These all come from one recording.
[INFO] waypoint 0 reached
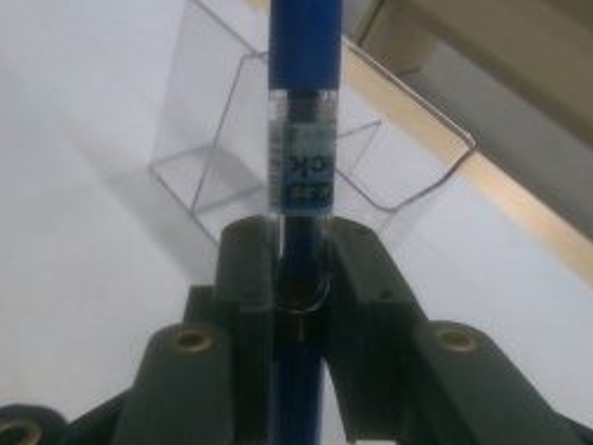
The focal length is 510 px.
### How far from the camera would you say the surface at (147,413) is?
5.5 centimeters.

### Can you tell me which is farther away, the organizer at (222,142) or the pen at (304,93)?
The organizer.

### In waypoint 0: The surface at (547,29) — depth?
144.4 centimeters.

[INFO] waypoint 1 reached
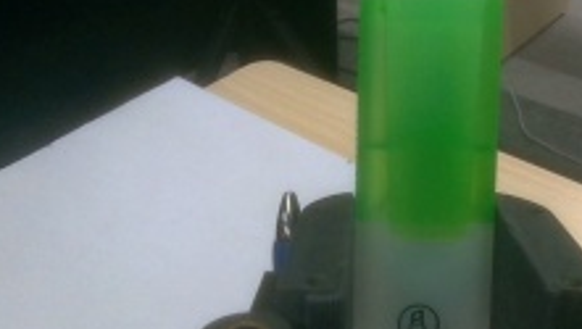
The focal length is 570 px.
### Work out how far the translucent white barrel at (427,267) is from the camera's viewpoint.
7.6 centimeters.

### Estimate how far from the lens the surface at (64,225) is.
38.8 centimeters.

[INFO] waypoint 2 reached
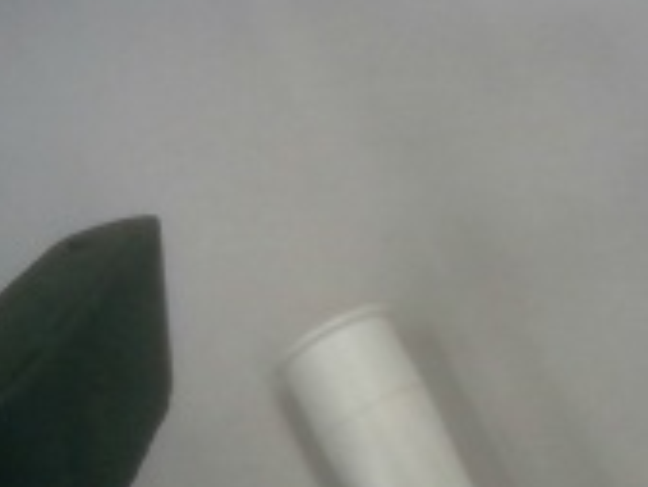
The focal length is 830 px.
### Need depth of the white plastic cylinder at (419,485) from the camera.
15.3 centimeters.

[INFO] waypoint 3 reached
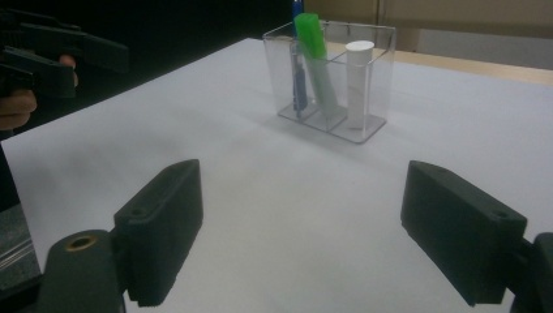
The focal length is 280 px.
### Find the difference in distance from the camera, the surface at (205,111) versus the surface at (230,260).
19.4 centimeters.

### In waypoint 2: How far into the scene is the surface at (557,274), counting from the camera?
18.7 centimeters.

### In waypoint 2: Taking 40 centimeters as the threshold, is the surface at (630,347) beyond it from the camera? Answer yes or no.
No.

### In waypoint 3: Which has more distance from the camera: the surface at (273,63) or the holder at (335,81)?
The surface at (273,63).

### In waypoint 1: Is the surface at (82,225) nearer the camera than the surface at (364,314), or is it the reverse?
The surface at (364,314).

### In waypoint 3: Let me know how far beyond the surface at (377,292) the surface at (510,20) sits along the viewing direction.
108.1 centimeters.

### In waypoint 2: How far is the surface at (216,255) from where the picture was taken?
19.7 centimeters.

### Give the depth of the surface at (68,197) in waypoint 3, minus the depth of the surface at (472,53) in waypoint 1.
22.4 centimeters.

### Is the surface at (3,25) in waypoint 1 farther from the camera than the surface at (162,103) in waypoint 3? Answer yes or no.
Yes.

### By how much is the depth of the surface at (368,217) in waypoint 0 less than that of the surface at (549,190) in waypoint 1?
20.0 centimeters.

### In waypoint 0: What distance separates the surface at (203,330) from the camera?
6.9 centimeters.

